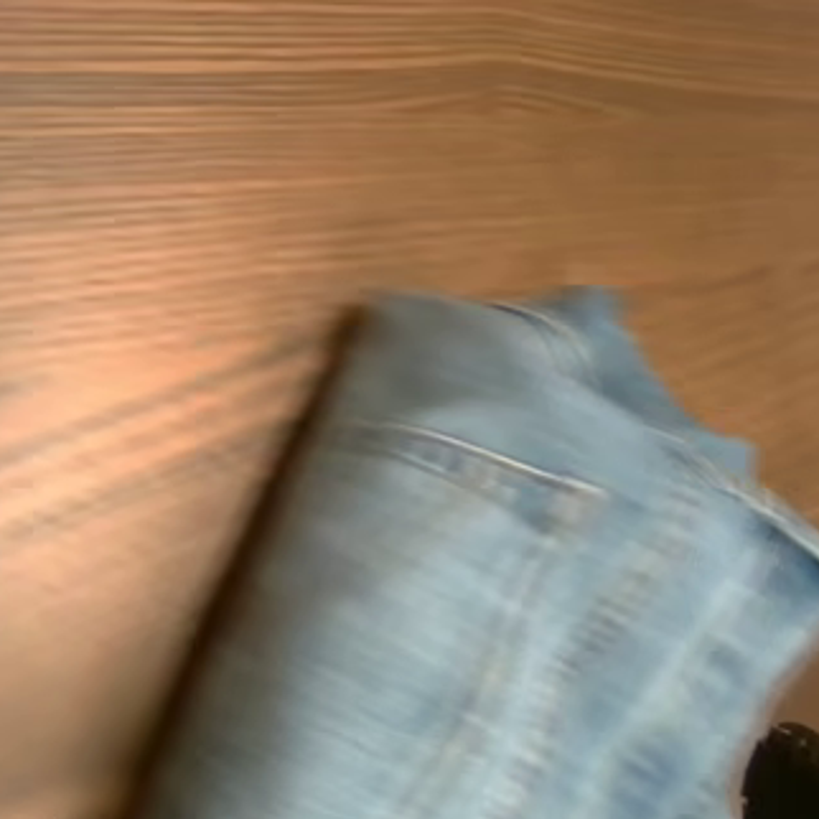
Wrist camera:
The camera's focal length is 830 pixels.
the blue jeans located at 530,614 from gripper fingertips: 6 in
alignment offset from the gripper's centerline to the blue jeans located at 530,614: 2 in right, then 3 in down
